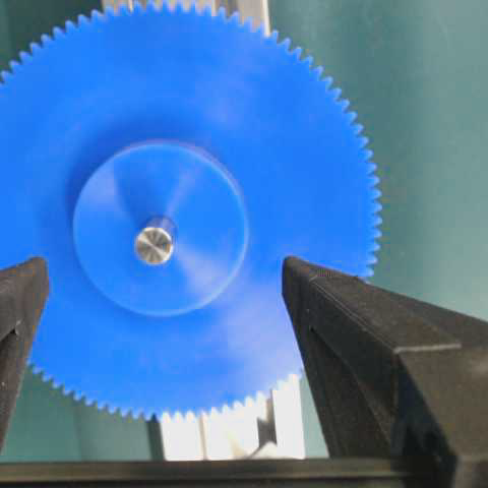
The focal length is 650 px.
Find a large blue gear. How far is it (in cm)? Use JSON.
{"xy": [180, 116], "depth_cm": 21.7}
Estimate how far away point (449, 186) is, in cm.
27.3
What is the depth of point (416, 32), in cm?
26.0
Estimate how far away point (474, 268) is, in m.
0.281
